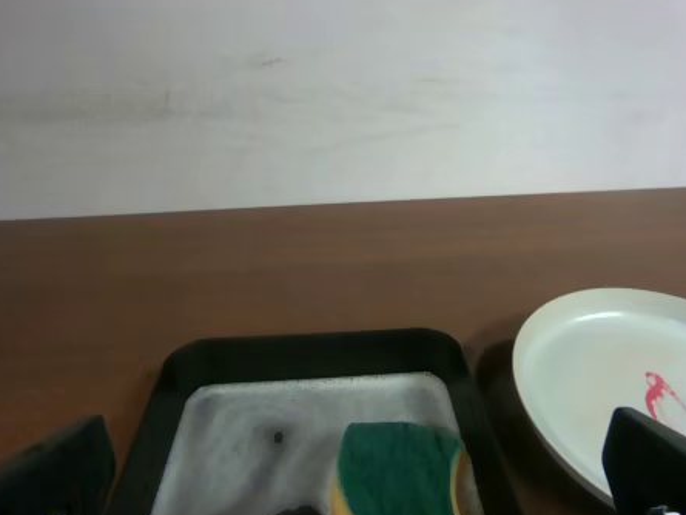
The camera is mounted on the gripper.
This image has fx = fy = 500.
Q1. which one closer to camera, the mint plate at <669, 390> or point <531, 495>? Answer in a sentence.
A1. Of the mint plate at <669, 390> and point <531, 495>, nearest the camera position is point <531, 495>.

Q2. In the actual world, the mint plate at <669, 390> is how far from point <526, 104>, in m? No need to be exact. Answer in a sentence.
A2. The distance from the mint plate at <669, 390> to point <526, 104> is 0.39 metres.

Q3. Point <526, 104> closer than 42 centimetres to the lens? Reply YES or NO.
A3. NO.

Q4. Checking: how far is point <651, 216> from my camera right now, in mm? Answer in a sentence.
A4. Point <651, 216> appears at a camera distance of 583 millimetres.

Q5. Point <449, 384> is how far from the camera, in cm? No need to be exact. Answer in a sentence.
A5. In this image, the depth of point <449, 384> is roughly 33 centimetres.

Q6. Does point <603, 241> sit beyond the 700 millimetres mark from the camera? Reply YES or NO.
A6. NO.

